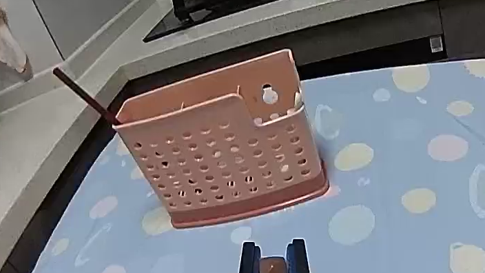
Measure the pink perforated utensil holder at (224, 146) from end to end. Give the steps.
Actual span: about 17.6 cm
Edges: (142, 171), (307, 121)
Span in the image = sqrt((307 - 142)^2 + (171 - 121)^2) = 172 px
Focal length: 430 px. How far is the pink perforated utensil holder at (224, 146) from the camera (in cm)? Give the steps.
Depth = focal length * actual span / span in the image = 430 * 17.6 / 172 = 44.0 cm
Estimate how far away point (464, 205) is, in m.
0.369
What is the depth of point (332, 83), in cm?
58.0
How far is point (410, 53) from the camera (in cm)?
81.6
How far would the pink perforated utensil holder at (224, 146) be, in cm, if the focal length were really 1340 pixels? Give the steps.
Depth = focal length * actual span / span in the image = 1340 * 17.6 / 172 = 137.1 cm
